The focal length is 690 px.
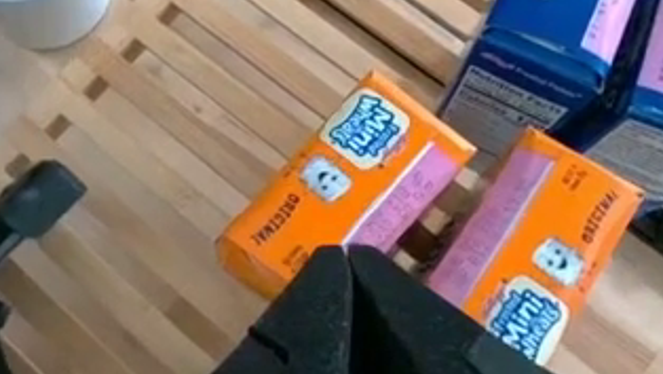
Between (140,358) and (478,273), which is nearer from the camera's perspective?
(478,273)

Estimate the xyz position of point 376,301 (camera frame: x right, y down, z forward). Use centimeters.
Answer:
(0.5, 1.4, 8.4)

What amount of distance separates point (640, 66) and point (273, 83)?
0.583 ft

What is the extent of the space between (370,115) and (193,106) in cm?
15.6

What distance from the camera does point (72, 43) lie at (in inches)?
20.69

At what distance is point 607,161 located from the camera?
24.6cm

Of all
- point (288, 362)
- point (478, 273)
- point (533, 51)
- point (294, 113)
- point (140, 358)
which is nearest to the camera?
point (288, 362)

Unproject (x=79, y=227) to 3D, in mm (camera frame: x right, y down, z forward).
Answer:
(-120, 19, 319)

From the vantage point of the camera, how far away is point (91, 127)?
0.331 m

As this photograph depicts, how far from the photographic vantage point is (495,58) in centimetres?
22.5

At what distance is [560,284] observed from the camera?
0.636 ft

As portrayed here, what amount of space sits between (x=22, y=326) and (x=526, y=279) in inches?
8.99

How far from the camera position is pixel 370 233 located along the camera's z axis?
196 millimetres

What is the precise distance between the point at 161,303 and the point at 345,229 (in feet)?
0.483

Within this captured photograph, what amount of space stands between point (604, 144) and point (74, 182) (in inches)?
7.92

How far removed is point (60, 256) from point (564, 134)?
0.740ft

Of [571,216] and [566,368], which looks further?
[566,368]

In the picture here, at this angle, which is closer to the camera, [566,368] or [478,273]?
[478,273]

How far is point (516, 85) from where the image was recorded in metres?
0.232

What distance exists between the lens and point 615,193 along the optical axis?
7.98 inches

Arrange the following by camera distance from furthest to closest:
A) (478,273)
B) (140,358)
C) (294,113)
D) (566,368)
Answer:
1. (566,368)
2. (294,113)
3. (140,358)
4. (478,273)

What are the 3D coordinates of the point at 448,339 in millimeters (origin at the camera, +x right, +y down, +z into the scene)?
(12, 16, 74)

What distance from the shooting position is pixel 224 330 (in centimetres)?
30.8
